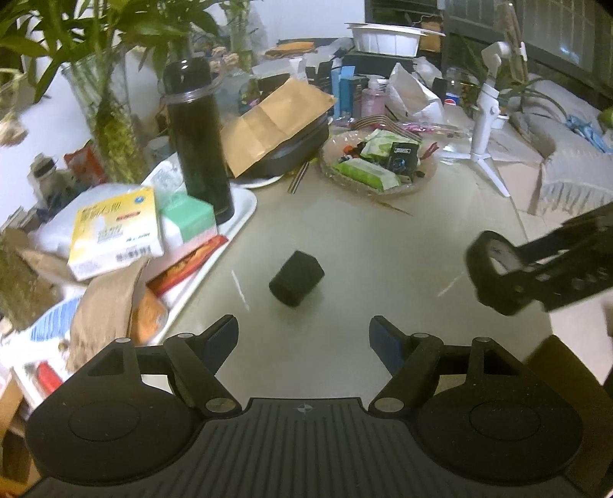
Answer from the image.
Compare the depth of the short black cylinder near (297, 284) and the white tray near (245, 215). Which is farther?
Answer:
white tray
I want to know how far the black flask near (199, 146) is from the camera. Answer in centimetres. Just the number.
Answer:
32.9
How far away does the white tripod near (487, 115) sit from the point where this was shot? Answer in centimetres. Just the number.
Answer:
43.2
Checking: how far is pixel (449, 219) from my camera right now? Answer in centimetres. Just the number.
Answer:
40.2
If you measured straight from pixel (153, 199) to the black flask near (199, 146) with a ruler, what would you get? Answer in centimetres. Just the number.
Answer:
9.1
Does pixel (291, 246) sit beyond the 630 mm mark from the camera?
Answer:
no
